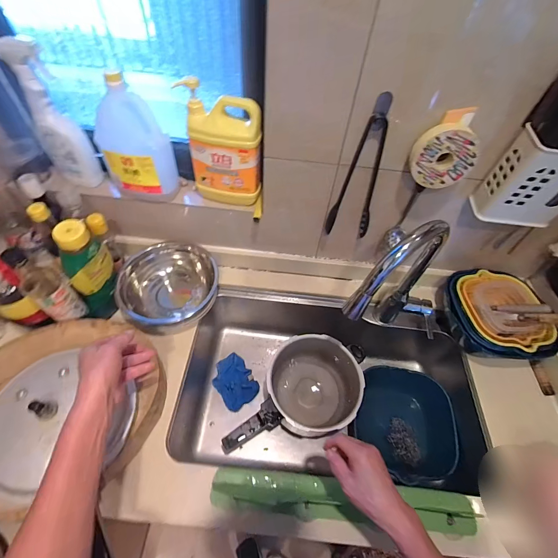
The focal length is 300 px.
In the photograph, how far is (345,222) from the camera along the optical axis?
0.709m

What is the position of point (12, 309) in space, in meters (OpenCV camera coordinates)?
(-0.557, 0.064, 0.629)

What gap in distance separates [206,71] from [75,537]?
73.9 centimetres

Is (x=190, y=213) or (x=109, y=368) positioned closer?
(x=109, y=368)

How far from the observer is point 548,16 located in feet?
1.578

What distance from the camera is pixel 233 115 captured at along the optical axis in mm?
581

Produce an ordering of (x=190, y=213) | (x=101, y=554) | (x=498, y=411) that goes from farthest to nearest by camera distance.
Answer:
1. (x=190, y=213)
2. (x=498, y=411)
3. (x=101, y=554)

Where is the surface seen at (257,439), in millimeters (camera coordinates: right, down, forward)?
(-56, 418, 784)

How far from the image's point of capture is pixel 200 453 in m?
0.730

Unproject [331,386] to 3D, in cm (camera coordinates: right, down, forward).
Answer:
(14.4, 29.6, 82.6)

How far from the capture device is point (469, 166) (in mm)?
519

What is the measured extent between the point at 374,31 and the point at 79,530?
720 mm

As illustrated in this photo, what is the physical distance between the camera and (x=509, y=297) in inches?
29.85

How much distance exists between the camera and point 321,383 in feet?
2.745

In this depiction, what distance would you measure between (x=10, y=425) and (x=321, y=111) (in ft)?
2.404

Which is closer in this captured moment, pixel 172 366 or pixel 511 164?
pixel 511 164

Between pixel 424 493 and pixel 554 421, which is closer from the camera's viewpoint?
pixel 424 493

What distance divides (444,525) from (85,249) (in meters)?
0.842

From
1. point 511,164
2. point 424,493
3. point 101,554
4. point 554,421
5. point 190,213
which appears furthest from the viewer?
point 190,213

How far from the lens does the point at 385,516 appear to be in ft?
1.283

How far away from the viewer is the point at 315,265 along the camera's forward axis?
82.9 centimetres

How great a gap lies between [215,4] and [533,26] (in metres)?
0.539

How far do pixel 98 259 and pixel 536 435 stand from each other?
1.027m
